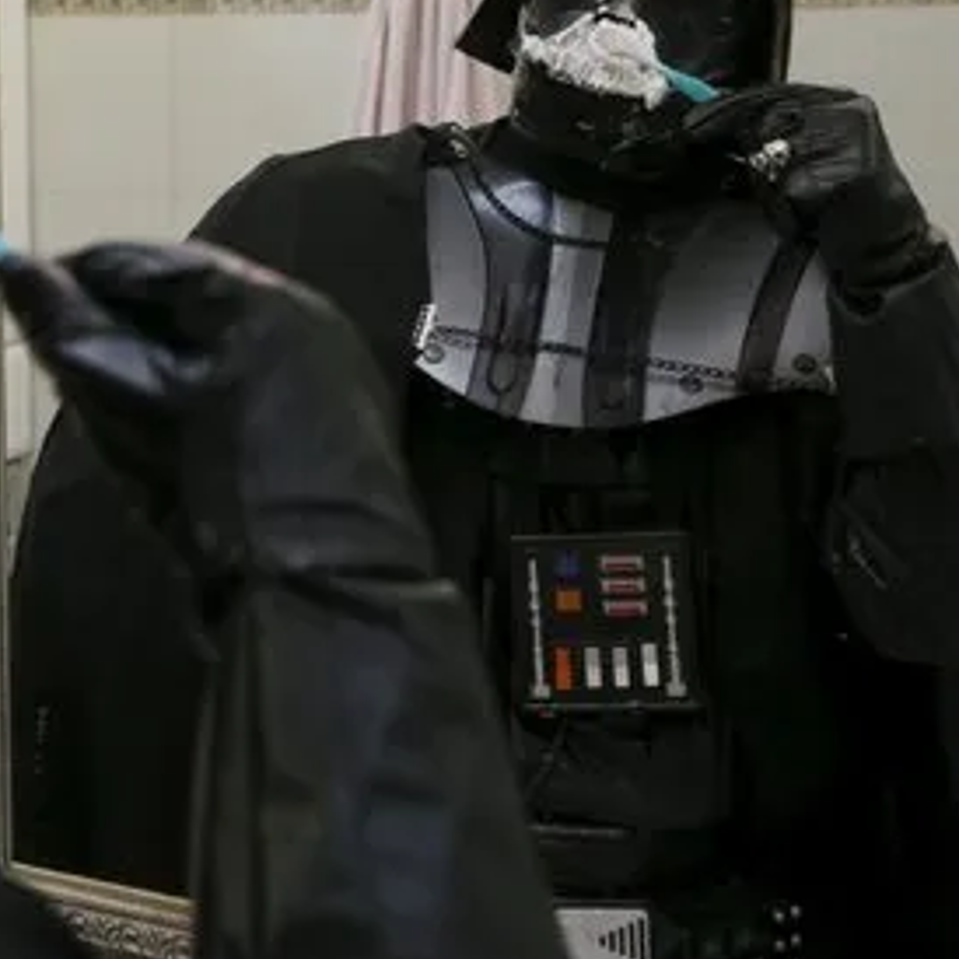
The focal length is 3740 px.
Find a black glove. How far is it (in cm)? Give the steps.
Position in the image: (225, 411)
Edge pixels: (29, 264), (425, 572)
Span in the image = sqrt((425 - 29)**2 + (572 - 264)**2) = 502 px
True span ~ 15.7 cm
Distance = focal length * true span / span in the image = 3740 * 15.7 / 502 = 117.0 cm
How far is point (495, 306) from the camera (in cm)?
162.1
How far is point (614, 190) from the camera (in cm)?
158.3
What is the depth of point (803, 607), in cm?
157.5
